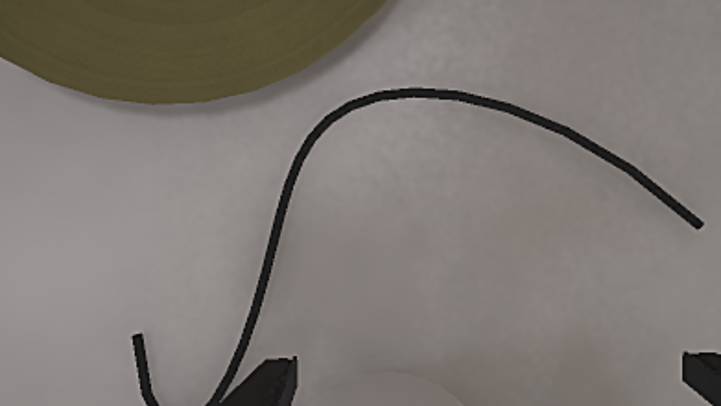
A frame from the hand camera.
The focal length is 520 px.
(1) Tell me the end-effector-frame translation to the point at (686,251). I need it in millimetres. Leave out the unit. Positive means right and down and forward.
Solution: [+87, -11, +70]
(2) you're the gripper. is the point at (517,307) less than 57mm from your fingertips?
Solution: No.
